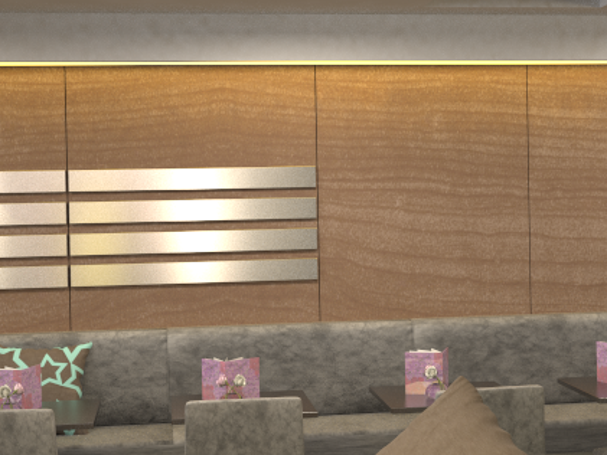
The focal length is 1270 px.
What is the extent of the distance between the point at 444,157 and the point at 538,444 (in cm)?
178

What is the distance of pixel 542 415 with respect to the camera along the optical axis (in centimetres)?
425

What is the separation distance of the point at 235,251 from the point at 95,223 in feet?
2.00

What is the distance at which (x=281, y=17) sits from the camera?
541 cm

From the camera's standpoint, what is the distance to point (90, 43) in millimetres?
5323

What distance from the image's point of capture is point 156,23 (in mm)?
5351

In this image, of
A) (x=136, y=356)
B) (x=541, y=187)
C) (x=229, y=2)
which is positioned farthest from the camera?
(x=541, y=187)

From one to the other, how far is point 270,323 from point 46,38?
154 cm

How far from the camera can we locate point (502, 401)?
4.21 meters

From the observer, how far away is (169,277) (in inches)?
219

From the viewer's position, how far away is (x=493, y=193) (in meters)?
5.72

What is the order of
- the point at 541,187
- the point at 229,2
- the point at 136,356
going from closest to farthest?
the point at 229,2 < the point at 136,356 < the point at 541,187

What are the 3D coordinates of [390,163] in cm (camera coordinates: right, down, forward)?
(39, -29, 566)

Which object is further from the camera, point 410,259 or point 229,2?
point 410,259

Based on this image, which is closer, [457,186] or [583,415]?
[583,415]

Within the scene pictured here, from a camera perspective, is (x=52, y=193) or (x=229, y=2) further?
(x=52, y=193)

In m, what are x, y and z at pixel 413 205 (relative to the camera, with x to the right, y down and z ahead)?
(0.49, -0.10, 5.68)

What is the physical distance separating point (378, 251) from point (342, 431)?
915 mm

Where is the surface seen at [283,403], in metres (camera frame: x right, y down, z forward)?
(-0.06, 0.57, 4.13)

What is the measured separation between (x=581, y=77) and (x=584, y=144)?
1.02ft

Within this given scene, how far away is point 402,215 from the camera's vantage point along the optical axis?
18.6 ft

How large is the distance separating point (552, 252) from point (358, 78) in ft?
3.90

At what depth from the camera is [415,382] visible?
15.7ft
